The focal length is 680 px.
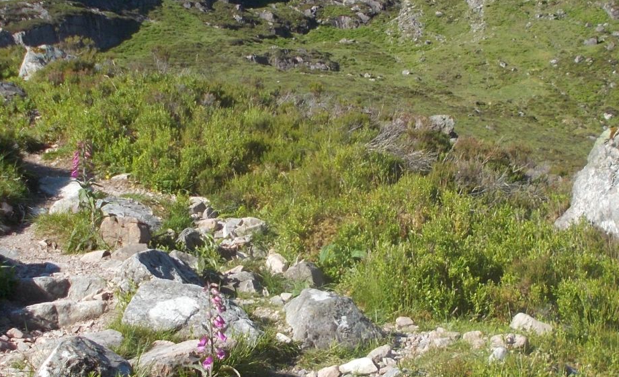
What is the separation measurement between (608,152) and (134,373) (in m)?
7.09

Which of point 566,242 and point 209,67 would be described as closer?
point 566,242

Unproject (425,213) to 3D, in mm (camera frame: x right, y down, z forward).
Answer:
(1221, 249, 7663)

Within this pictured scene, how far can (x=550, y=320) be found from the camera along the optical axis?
6.05m

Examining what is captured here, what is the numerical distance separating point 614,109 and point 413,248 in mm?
50996

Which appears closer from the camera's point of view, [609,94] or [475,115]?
[475,115]

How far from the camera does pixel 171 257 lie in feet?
19.3

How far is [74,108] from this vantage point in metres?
9.87

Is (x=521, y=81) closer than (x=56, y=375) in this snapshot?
No

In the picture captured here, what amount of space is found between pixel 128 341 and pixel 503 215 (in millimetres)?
5024

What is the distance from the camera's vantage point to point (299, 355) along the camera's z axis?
16.2 feet

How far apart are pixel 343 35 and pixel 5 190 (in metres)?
73.7

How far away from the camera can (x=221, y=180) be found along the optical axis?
8.56 meters

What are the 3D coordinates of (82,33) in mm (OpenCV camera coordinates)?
(-23042, -15655, 65884)

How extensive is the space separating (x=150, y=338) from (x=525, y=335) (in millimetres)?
2812

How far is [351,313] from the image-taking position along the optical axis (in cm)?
524

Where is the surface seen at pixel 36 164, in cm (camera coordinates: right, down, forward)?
(-359, -31, 864)

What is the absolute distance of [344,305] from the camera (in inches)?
208

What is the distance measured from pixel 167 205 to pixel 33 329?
9.64ft

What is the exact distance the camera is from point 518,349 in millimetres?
5158

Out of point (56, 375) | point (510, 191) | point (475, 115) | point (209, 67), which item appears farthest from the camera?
point (209, 67)

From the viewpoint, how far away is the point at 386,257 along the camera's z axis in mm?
6402

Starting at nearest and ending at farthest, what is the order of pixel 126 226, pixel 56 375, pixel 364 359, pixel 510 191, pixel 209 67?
1. pixel 56 375
2. pixel 364 359
3. pixel 126 226
4. pixel 510 191
5. pixel 209 67
